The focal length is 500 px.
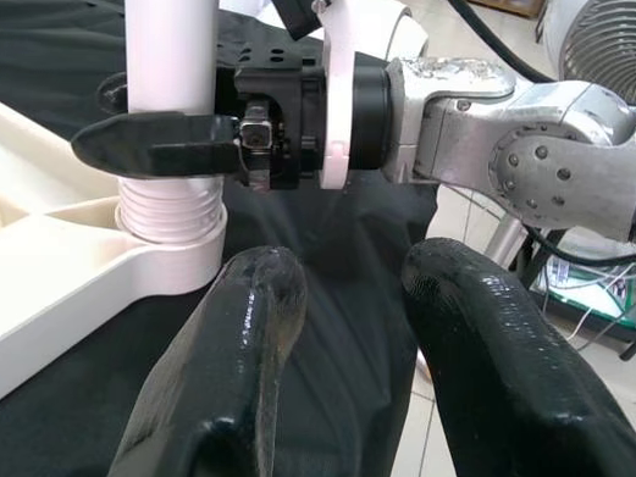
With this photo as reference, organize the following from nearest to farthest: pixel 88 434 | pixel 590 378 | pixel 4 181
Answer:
pixel 590 378 → pixel 88 434 → pixel 4 181

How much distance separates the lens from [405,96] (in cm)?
20.8

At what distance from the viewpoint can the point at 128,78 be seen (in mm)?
200

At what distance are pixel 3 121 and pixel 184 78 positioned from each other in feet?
0.494

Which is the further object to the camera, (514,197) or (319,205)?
(319,205)

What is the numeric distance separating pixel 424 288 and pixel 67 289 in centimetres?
16.2

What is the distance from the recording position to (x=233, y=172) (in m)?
0.206

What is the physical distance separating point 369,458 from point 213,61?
7.04 inches

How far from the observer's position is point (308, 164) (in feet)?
0.725

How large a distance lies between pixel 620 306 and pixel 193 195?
4.280 ft

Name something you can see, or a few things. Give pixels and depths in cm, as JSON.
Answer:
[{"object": "white fan", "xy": [632, 20], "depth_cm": 34.8}]

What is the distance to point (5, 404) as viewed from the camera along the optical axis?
19.6cm

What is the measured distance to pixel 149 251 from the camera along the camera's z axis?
22.6 cm

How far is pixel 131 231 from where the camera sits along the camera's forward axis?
0.752 ft

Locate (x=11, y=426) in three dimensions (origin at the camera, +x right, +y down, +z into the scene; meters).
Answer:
(-0.117, 0.072, 0.190)

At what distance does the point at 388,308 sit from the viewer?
10.85 inches

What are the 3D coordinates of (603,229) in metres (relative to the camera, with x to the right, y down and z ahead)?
(0.112, -0.003, 0.197)

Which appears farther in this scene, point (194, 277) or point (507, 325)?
point (194, 277)
